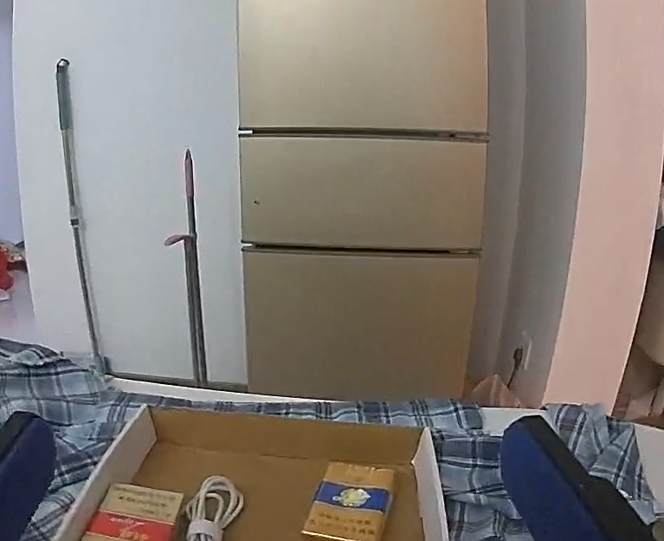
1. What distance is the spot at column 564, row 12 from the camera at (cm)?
Approx. 113.9 cm.
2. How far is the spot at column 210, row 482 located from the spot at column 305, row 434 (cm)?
Approx. 9.4 cm.
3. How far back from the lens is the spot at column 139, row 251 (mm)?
Approx. 1694 mm.
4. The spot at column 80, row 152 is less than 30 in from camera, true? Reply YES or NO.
NO.
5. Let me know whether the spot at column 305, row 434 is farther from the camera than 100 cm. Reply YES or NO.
NO.
